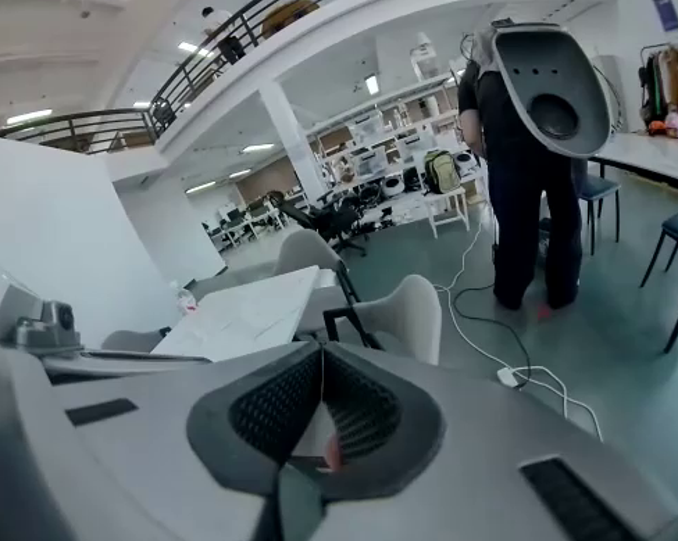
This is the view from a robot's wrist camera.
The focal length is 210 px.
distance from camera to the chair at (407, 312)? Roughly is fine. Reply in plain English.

The camera is 51 centimetres from the chair at (407, 312).

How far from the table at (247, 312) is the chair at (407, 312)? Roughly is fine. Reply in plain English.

About 53 centimetres, straight-line.

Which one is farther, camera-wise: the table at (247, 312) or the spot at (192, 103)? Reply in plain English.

The spot at (192, 103) is further away.

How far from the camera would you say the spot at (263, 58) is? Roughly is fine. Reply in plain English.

It's about 167 centimetres away.

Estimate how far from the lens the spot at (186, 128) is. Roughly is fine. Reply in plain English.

Roughly 239 centimetres from the viewpoint.

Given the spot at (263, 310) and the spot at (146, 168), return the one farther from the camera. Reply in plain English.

The spot at (146, 168), it's more distant.

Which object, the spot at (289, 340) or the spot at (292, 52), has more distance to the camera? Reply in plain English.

The spot at (292, 52) is further.

